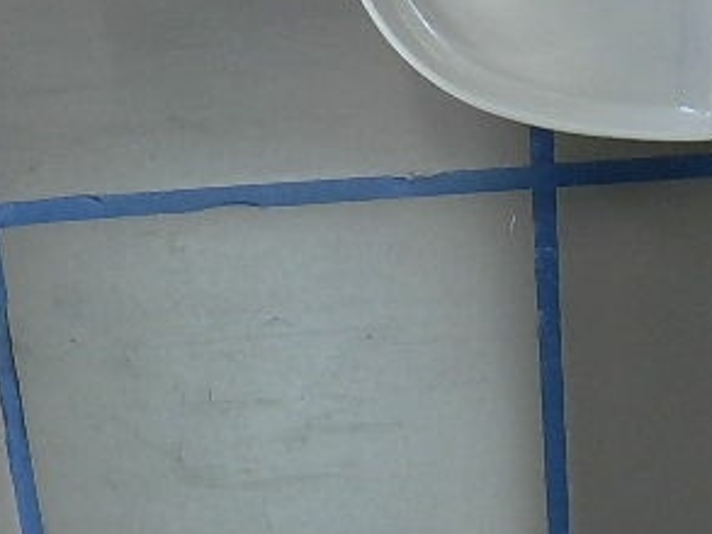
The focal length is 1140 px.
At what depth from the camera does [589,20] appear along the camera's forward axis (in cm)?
45.6

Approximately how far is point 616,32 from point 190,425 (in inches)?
9.77

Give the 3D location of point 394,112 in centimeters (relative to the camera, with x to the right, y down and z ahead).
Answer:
(1.6, -6.4, 47.6)

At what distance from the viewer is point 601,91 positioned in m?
0.460

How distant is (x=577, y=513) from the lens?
1.637ft

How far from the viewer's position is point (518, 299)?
19.06 inches

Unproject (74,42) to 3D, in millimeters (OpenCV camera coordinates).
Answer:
(-115, -92, 484)

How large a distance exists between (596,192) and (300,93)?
130 mm

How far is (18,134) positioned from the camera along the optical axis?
0.493 metres

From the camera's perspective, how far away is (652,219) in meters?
0.472

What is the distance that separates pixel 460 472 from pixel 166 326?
0.144 metres

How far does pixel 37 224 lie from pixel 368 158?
145 mm

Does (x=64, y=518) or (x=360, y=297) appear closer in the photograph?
(x=360, y=297)

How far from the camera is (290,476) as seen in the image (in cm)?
50.9

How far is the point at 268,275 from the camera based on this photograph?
493 millimetres

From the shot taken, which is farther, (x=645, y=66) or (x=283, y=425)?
(x=283, y=425)

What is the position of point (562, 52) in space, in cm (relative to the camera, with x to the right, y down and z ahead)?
(8.3, -8.6, 45.9)

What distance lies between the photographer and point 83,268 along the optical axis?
501 mm

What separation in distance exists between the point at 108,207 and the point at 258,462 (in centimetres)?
12.9

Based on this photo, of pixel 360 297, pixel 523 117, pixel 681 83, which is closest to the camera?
pixel 523 117

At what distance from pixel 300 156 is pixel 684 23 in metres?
0.165

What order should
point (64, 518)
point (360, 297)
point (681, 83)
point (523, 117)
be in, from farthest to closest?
point (64, 518), point (360, 297), point (681, 83), point (523, 117)
